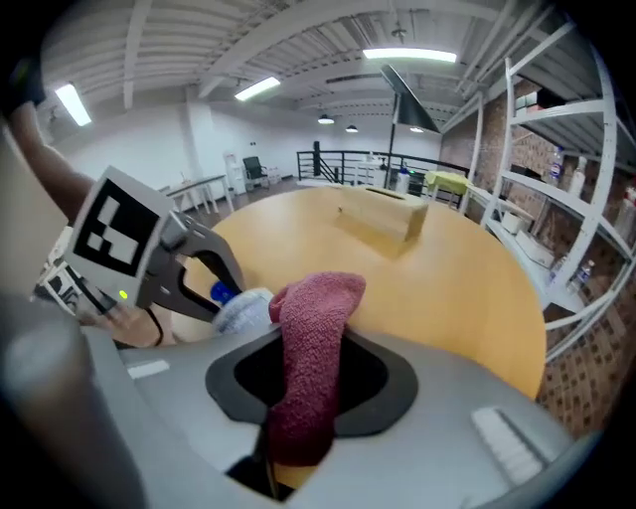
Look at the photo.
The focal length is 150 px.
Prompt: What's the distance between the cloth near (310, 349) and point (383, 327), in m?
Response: roughly 0.150 m

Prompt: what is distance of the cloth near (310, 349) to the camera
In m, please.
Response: roughly 0.072 m

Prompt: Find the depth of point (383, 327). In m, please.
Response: roughly 0.178 m

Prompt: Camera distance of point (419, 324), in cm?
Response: roughly 17.3 cm

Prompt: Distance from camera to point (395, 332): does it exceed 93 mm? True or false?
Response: true

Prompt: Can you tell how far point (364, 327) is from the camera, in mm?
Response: roughly 181 mm

